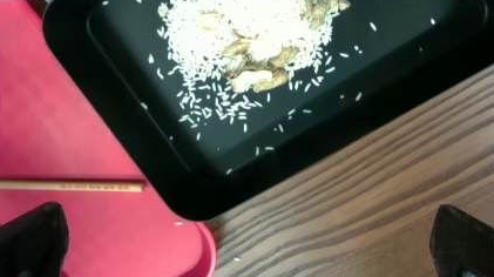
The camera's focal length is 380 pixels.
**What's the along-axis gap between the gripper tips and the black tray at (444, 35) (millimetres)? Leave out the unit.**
179

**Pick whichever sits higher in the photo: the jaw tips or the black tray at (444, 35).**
the black tray at (444, 35)

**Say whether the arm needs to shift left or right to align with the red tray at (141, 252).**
left

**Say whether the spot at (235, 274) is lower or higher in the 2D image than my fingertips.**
lower

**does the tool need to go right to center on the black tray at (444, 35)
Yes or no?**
yes

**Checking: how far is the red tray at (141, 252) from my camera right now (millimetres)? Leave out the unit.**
335

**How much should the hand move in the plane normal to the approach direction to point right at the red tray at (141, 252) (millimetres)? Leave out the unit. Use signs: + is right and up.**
(-96, -205)

